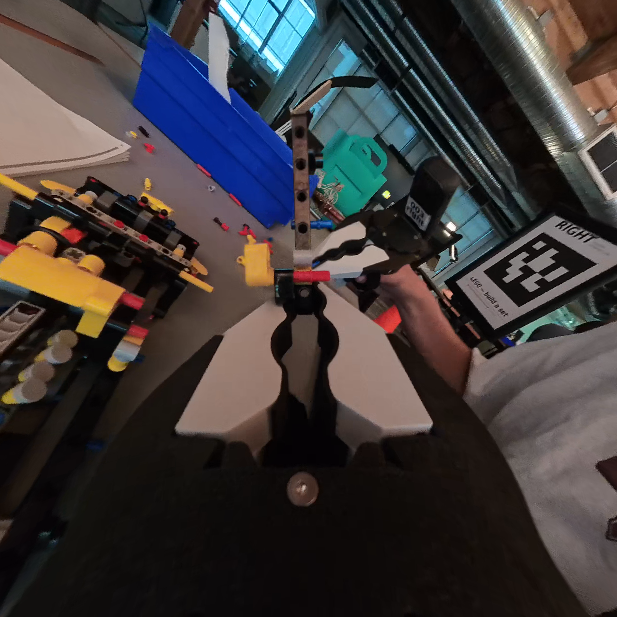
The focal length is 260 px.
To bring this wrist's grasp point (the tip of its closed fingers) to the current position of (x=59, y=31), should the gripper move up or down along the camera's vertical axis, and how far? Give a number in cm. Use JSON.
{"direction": "up", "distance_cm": 38.3}

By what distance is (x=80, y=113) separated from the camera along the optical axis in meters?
0.28

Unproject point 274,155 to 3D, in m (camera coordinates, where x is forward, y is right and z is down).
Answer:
(0.384, -0.050, -0.228)

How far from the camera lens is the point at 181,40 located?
323.2 cm

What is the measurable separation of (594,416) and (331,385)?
29.8 centimetres

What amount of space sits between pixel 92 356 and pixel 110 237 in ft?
0.23

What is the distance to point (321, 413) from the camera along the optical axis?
22.6 centimetres

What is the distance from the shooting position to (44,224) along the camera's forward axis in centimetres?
13.3

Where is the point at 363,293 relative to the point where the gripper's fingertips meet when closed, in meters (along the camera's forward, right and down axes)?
(0.379, 0.113, -0.017)

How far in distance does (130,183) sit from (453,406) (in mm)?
331

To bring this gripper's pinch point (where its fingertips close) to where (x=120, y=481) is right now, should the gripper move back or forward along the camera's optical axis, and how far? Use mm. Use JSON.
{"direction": "back", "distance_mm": 99}

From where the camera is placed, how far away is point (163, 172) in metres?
0.32

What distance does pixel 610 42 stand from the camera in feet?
8.31

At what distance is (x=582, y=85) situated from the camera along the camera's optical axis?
2.98 m

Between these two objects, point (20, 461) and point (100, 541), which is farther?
point (20, 461)

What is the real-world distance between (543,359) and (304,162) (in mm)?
379

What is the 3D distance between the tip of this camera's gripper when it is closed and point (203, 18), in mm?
4820

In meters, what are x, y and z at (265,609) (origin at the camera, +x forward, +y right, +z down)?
(0.037, -0.006, 0.043)

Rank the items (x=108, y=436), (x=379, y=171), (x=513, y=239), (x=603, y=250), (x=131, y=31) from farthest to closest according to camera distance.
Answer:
1. (x=131, y=31)
2. (x=379, y=171)
3. (x=513, y=239)
4. (x=603, y=250)
5. (x=108, y=436)

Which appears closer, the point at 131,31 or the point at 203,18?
the point at 203,18

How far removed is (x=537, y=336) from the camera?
2.18m

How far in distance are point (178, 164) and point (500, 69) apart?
398.7 centimetres

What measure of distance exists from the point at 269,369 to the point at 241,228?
0.34 m

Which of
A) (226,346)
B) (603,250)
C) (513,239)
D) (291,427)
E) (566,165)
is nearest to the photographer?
(226,346)

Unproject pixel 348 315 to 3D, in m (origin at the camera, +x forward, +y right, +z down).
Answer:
(0.106, 0.017, 0.003)

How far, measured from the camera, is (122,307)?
117 millimetres

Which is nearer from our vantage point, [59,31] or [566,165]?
[59,31]
